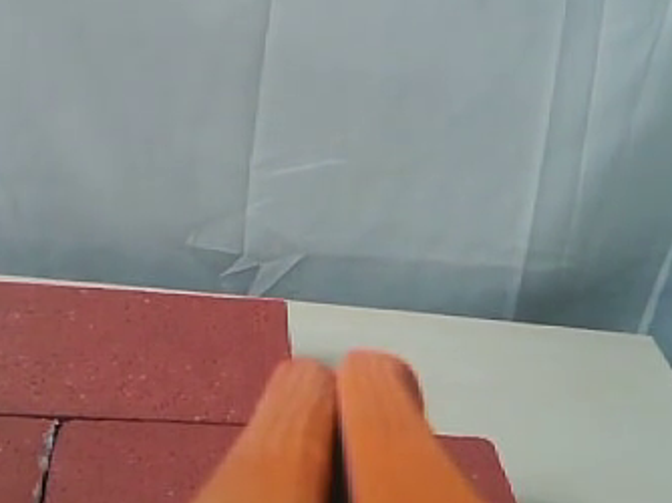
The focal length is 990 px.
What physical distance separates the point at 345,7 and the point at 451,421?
28.5 cm

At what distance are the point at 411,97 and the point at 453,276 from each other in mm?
158

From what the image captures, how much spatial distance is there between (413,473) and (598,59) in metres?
0.653

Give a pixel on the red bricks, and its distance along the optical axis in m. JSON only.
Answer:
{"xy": [67, 347], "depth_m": 0.569}

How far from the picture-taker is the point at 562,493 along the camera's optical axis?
2.013ft

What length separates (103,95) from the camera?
27.12 inches

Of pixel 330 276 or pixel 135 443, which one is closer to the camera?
pixel 135 443

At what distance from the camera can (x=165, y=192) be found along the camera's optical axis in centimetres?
73.1

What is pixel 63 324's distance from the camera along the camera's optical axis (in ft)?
1.918

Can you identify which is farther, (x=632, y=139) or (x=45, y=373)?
(x=632, y=139)

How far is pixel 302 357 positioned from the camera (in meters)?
0.683

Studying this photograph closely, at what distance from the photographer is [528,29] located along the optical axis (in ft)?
2.239

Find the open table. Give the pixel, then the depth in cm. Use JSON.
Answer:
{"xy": [570, 409], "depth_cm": 68.3}

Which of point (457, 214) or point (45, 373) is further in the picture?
point (457, 214)

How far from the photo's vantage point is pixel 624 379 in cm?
72.2

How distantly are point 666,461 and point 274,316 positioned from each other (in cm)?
27.1

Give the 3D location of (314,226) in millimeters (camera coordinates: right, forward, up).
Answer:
(-16, 754, 19)

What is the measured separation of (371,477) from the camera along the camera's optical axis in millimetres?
90

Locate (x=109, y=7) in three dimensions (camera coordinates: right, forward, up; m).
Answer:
(-0.152, 0.656, 0.164)
